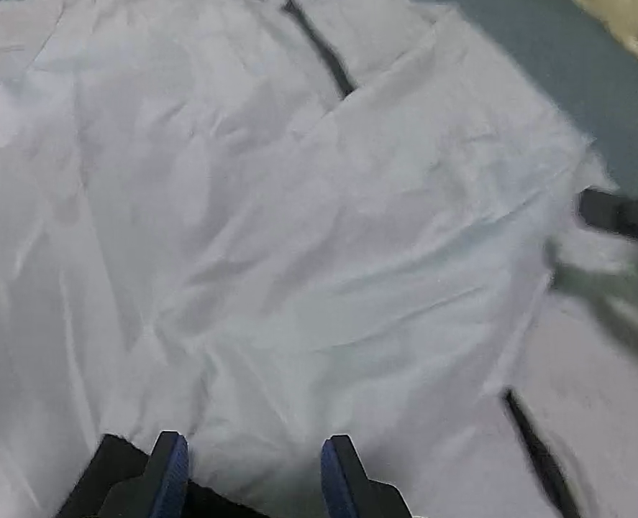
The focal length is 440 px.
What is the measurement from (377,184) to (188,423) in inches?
6.12

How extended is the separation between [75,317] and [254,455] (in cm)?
8.4

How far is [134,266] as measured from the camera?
168 mm

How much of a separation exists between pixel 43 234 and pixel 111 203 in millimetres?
34

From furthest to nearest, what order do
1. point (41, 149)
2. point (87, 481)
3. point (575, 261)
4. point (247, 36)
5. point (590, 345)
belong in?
point (247, 36) → point (575, 261) → point (590, 345) → point (41, 149) → point (87, 481)

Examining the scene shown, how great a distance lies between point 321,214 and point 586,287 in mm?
172

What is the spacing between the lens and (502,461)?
160 mm

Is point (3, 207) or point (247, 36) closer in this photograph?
point (3, 207)

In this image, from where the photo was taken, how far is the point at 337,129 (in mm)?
252

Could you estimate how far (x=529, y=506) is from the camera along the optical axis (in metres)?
0.148

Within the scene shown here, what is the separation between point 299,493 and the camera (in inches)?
5.04

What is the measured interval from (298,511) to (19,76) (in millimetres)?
278

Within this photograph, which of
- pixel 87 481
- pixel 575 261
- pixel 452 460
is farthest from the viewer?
pixel 575 261

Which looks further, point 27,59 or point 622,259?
point 622,259

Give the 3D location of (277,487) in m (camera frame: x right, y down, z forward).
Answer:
(-0.012, 0.073, 0.128)

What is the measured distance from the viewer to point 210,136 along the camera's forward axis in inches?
8.77

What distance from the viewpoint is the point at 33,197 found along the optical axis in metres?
0.168

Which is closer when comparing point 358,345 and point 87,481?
point 87,481

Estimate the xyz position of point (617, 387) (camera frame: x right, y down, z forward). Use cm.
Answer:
(16.7, 6.1, 19.5)

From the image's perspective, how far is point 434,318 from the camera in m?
0.182

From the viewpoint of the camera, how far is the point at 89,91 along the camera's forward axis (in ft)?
0.708

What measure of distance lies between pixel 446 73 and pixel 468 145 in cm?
10.3

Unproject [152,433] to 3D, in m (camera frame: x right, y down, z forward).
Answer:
(-0.055, 0.057, 0.131)
